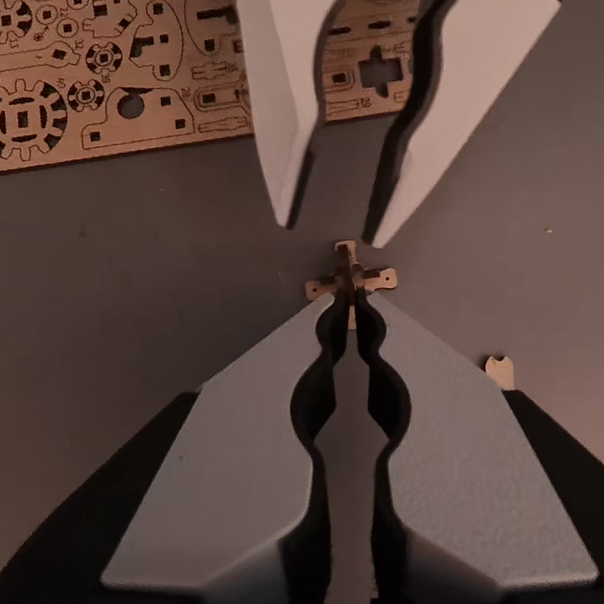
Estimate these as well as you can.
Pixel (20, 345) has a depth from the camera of 7.0 inches.
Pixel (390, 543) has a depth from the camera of 2.7 inches.
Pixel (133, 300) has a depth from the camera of 7.0 inches.
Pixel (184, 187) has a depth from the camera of 7.2 inches.
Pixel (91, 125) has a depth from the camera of 7.5 inches.
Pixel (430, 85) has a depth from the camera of 4.3 inches.
